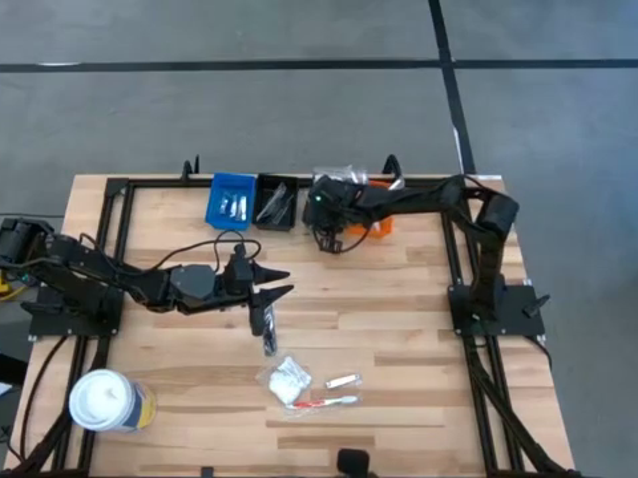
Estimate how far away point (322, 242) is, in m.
1.033
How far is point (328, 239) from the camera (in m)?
1.035
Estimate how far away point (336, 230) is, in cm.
105.6
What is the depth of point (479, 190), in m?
0.746
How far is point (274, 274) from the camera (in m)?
0.827
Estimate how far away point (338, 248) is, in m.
1.040
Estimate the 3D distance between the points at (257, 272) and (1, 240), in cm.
42.7
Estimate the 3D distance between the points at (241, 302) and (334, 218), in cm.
32.8
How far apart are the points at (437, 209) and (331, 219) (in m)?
0.285
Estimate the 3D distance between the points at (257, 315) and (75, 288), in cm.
38.7
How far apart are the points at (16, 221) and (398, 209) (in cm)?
67.8
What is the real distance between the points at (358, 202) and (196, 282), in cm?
37.8
